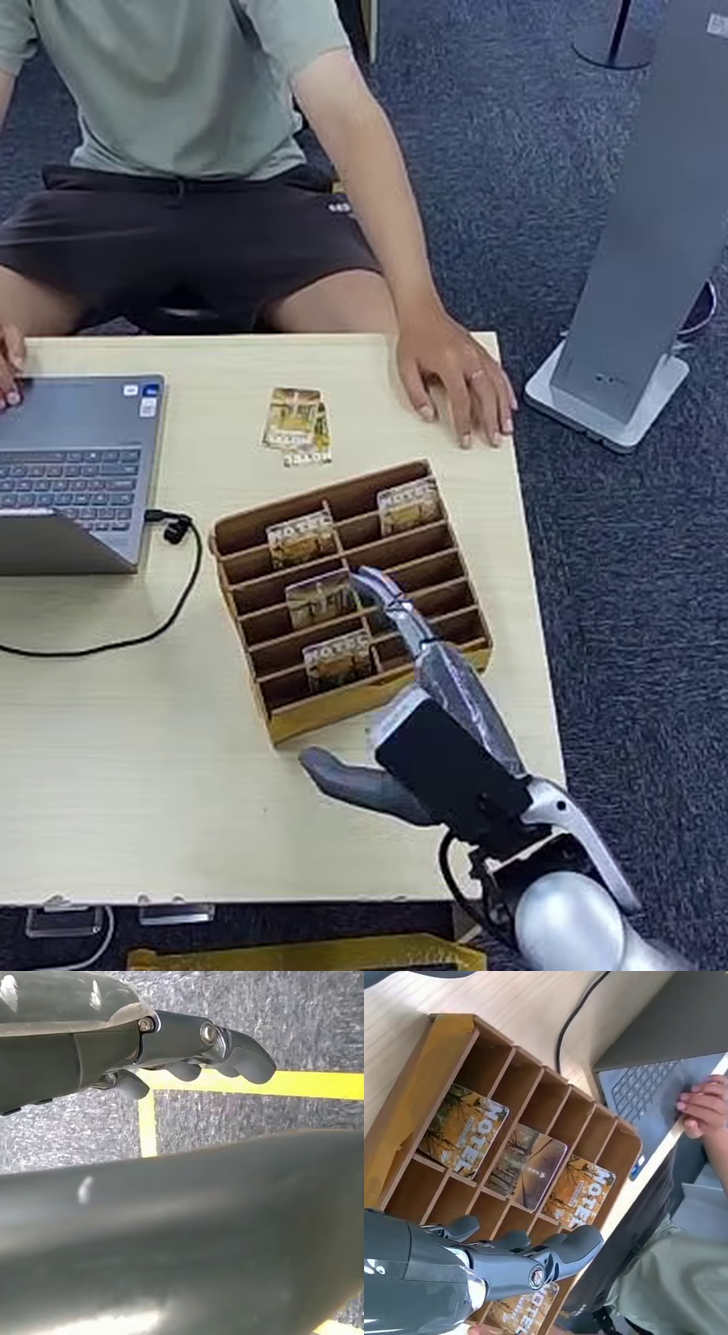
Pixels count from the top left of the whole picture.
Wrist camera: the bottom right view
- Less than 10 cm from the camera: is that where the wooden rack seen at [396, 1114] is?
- no
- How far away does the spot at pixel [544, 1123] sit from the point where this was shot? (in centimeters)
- 27.0 cm
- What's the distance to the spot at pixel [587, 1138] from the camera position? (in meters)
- 0.295 m
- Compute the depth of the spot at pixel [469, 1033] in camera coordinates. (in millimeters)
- 235 mm
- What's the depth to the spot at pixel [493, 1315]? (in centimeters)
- 27.1 cm
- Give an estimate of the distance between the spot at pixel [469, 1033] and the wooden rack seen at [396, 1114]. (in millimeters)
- 85 mm
